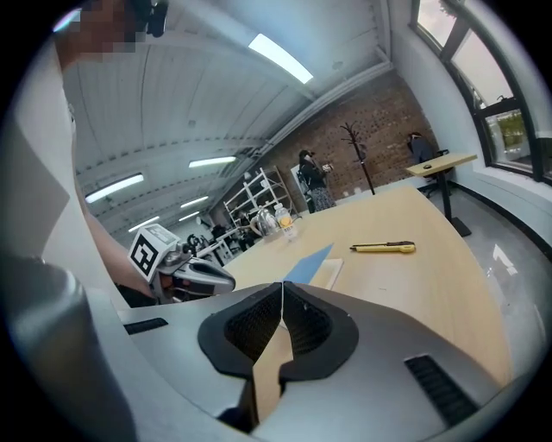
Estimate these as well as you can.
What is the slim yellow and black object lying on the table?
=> A utility knife
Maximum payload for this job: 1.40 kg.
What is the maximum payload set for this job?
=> The maximum payload is 1.40 kg.
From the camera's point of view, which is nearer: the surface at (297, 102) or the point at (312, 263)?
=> point at (312, 263)
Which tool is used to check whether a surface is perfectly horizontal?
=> A spirit level
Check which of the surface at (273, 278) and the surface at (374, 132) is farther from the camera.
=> surface at (374, 132)
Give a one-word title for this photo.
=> Workspace
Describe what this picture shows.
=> A fisheye view past a gripper's black-tipped jaws shows a light wooden table in a large room with a brick wall, windows and people in the background.
